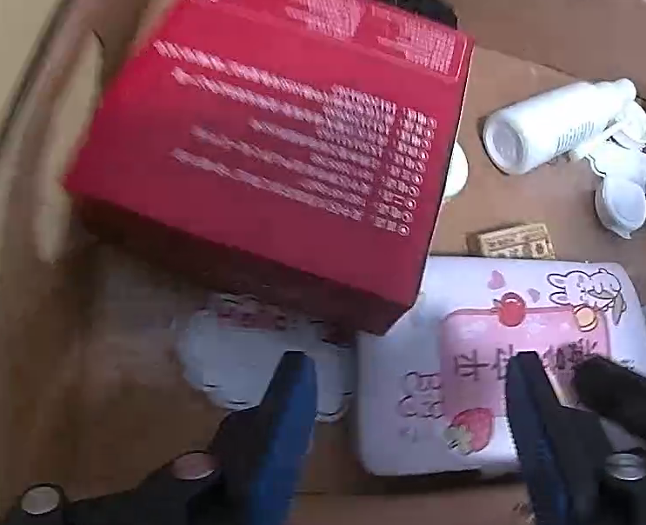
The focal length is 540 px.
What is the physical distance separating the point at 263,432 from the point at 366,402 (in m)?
0.079

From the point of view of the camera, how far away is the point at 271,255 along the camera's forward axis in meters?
0.143

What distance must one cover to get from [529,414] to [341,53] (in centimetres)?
12.8

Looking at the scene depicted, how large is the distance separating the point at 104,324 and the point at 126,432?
1.38 inches

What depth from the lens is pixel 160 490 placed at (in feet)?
0.246

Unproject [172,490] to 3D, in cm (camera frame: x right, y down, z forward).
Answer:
(-2.4, 3.5, 7.5)

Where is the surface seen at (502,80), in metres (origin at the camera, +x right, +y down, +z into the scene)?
(0.084, -0.087, 0.234)

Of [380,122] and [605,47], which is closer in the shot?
[380,122]

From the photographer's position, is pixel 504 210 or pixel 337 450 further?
pixel 504 210

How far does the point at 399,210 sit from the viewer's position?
0.501 ft

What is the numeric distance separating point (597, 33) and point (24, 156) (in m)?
0.237

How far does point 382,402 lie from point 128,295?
0.089 meters

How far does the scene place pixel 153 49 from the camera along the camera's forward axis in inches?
6.05

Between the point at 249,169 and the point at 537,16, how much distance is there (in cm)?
15.1

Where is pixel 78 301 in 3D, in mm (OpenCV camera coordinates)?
(-79, 13, 159)

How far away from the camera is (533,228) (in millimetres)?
211

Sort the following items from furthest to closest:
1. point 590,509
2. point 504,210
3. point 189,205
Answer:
point 504,210 > point 189,205 > point 590,509

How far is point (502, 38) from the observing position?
218 millimetres

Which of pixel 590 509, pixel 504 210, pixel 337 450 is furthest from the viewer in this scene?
pixel 504 210

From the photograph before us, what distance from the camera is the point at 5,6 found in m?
0.186

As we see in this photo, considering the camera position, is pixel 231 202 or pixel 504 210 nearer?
pixel 231 202

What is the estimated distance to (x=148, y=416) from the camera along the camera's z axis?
0.161 meters

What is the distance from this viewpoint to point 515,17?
0.206 meters
